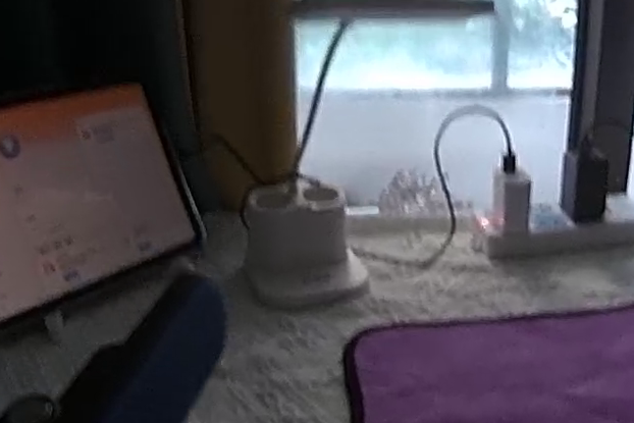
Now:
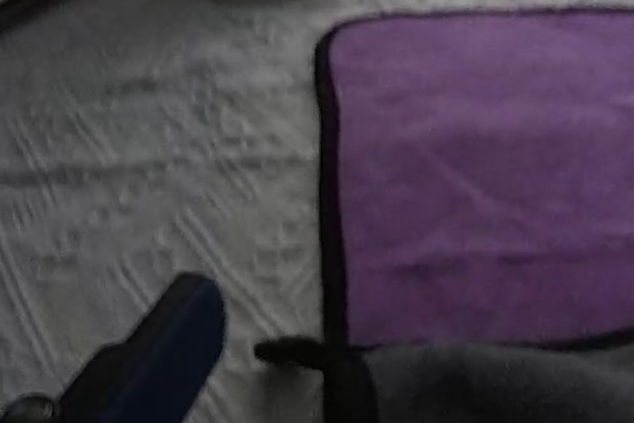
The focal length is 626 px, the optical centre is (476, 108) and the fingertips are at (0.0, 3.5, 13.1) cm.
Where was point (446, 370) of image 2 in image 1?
out of view
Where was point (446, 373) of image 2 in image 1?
out of view
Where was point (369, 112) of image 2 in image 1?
[385, 403]
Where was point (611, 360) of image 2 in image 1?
out of view
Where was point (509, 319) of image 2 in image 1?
out of view
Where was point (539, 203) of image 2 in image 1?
out of view
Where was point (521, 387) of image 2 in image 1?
out of view
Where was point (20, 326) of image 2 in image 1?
out of view
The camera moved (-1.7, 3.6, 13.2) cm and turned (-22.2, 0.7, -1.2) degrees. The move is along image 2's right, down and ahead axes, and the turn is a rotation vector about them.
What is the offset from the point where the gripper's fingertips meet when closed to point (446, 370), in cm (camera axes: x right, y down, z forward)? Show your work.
Same point in image 1: out of view, so can't triangulate
Depth ≈ 15.9 cm
Right of the camera ≈ -0.8 cm
Down from the camera ≈ 7.1 cm
Offset = (right, down, depth) − fingertips = (-0.8, 7.1, 15.9) − (0.0, 3.5, 13.1) = (-0.8, 3.6, 2.8) cm
Between the fingers? no
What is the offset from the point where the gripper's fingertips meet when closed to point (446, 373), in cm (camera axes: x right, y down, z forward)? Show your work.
Same point in image 1: out of view, so can't triangulate
Depth ≈ 15.8 cm
Right of the camera ≈ -0.8 cm
Down from the camera ≈ 7.2 cm
Offset = (right, down, depth) − fingertips = (-0.8, 7.2, 15.8) − (0.0, 3.5, 13.1) = (-0.8, 3.7, 2.7) cm
Between the fingers? no
